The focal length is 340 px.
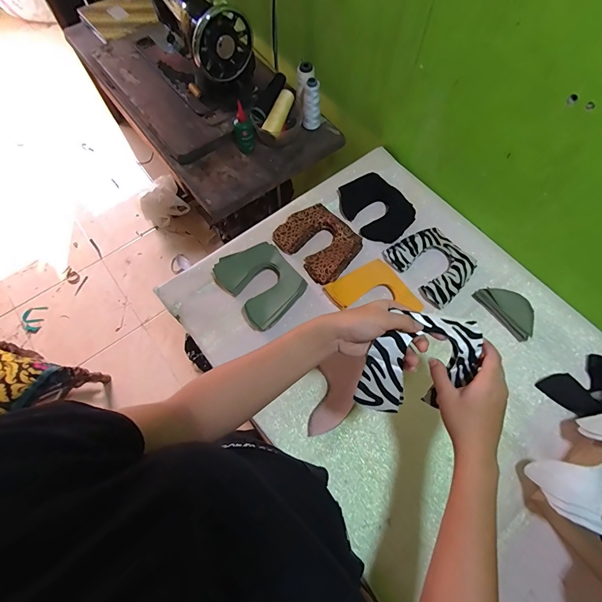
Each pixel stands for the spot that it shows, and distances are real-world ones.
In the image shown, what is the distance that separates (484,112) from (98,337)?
153.6cm

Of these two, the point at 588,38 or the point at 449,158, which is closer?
the point at 588,38

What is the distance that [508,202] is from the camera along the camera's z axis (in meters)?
0.654

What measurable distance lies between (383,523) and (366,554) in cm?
4.8

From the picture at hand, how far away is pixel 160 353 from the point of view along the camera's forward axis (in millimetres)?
1462

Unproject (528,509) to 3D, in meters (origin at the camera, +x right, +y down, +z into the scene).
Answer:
(0.350, 0.321, 0.529)

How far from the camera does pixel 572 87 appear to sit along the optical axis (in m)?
0.470

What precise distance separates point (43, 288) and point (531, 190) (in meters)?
1.865

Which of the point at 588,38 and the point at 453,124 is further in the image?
the point at 453,124

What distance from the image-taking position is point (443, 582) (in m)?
0.329

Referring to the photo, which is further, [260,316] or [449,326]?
[260,316]

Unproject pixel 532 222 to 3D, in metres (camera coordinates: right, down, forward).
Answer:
(0.424, -0.144, 0.631)

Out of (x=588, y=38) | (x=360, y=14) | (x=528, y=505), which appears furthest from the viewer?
(x=360, y=14)

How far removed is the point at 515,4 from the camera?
46.7 cm

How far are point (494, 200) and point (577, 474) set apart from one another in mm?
484

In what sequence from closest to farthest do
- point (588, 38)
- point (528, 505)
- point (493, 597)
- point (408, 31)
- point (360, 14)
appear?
point (493, 597) < point (588, 38) < point (528, 505) < point (408, 31) < point (360, 14)

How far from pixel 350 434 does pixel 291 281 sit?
0.293 meters

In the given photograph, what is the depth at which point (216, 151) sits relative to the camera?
0.831 meters

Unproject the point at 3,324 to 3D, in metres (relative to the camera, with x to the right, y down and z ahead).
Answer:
(-1.286, 0.103, 1.489)

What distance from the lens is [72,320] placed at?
148.5cm

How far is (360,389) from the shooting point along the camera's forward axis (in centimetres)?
41.4

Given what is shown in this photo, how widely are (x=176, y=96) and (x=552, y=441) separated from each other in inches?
43.50

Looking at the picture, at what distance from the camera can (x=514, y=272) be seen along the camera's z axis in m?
0.689
